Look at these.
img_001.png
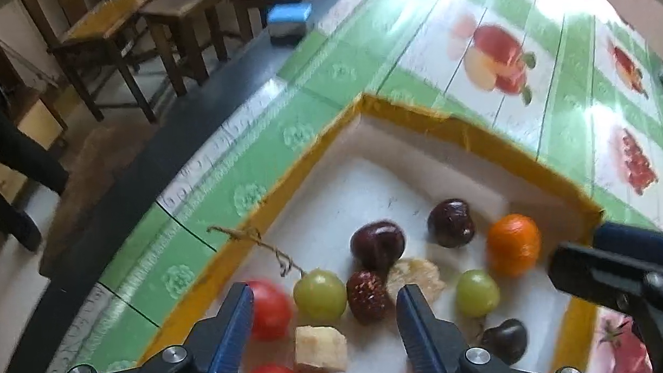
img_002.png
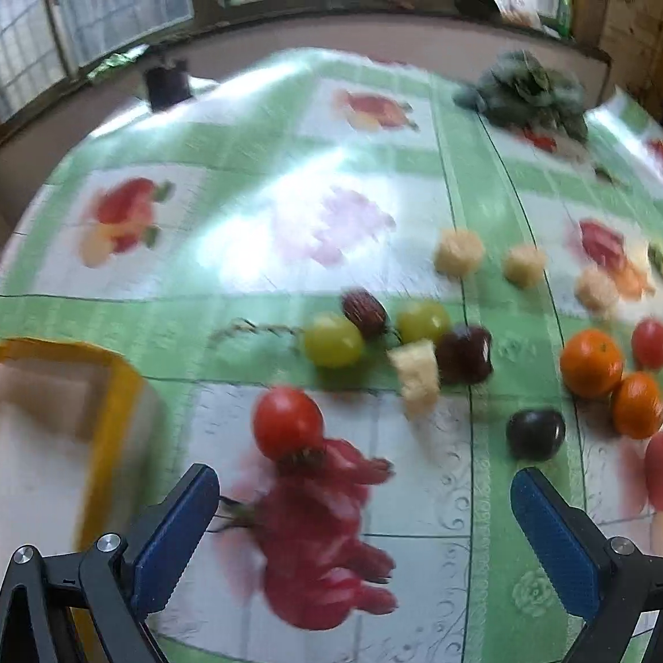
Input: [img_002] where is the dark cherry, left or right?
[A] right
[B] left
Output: [A] right
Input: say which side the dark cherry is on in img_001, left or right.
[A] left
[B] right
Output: [B] right
